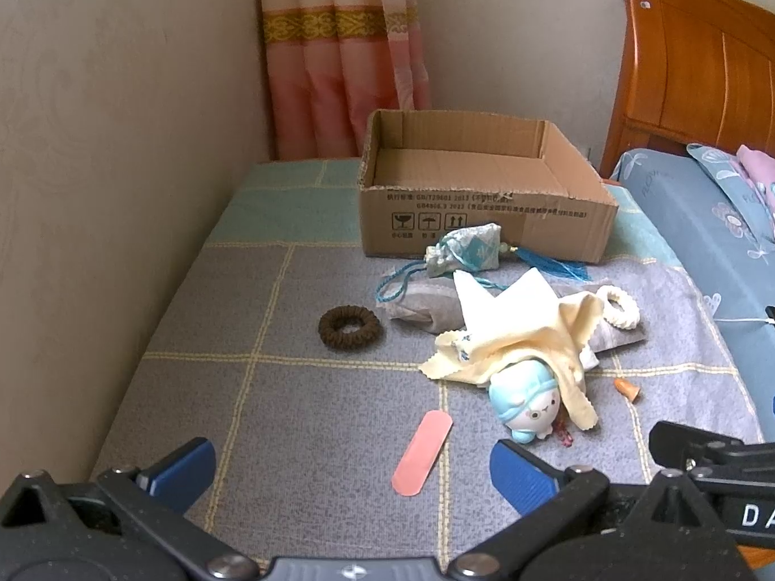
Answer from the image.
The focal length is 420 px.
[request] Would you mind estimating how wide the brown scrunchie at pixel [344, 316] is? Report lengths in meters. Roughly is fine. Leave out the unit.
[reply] 0.05
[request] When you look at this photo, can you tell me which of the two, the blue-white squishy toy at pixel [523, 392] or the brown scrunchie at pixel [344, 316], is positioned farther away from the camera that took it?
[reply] brown scrunchie
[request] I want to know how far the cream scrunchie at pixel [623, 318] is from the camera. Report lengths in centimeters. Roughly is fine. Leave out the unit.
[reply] 30
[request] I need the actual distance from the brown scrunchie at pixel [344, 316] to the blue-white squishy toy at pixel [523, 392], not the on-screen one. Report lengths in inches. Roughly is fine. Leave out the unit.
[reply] 6
